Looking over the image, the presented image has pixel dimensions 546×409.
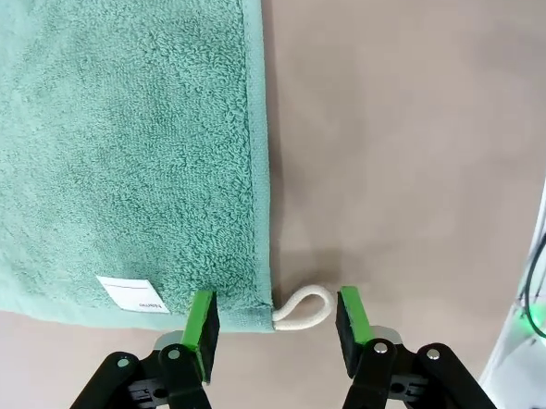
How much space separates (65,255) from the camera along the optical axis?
16.2 centimetres

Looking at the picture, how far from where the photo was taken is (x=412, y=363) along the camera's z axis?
3.78 inches

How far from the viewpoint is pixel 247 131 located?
13.4 cm

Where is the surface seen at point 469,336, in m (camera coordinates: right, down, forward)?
(0.118, 0.078, 0.167)

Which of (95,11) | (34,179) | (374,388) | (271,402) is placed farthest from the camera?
(271,402)

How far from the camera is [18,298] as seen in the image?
0.584ft

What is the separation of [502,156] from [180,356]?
6.24 inches

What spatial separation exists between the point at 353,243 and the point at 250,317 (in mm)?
65

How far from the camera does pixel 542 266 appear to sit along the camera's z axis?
0.294 meters

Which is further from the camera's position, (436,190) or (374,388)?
(436,190)

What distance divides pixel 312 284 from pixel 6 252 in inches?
7.50

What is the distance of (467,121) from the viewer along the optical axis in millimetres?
127

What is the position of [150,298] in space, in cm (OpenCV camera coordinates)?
(-6.6, 5.0, 16.6)

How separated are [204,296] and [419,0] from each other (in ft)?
0.510

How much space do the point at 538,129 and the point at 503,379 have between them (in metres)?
0.374

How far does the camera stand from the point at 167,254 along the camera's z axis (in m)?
0.156

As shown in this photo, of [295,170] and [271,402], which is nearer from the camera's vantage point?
[295,170]

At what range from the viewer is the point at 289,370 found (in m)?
0.179

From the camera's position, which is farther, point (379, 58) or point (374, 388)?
point (379, 58)

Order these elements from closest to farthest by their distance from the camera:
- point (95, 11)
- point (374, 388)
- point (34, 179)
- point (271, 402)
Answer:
point (374, 388), point (95, 11), point (34, 179), point (271, 402)

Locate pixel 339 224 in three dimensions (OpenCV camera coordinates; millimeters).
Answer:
(29, 9, 147)

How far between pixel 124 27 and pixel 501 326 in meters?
0.257

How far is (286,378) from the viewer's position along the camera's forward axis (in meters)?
0.182
